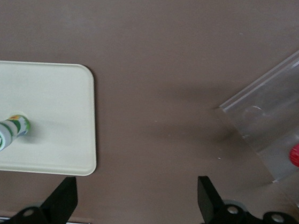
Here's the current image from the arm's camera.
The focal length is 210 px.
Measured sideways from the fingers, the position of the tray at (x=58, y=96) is 19.9cm to the left.
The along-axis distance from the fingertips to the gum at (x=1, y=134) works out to 23.8cm.
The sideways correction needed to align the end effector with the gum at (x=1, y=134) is 28.1cm to the left.
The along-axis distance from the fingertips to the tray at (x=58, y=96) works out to 30.8cm.
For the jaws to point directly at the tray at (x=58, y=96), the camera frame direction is up.
